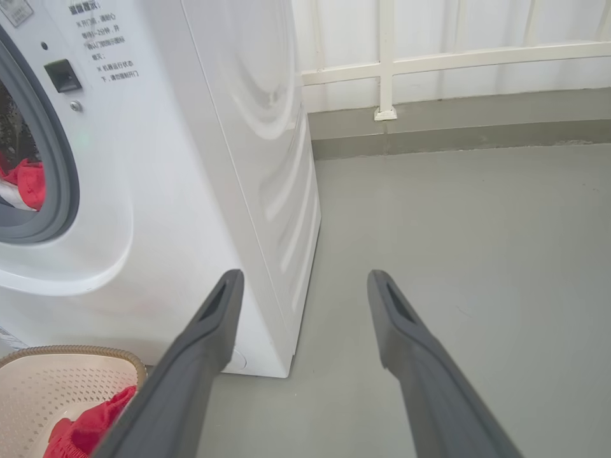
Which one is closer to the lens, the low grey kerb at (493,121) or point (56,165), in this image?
point (56,165)

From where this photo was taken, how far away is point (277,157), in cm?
39.8 centimetres

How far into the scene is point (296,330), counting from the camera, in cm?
50.1 centimetres

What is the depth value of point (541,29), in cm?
80.1 centimetres

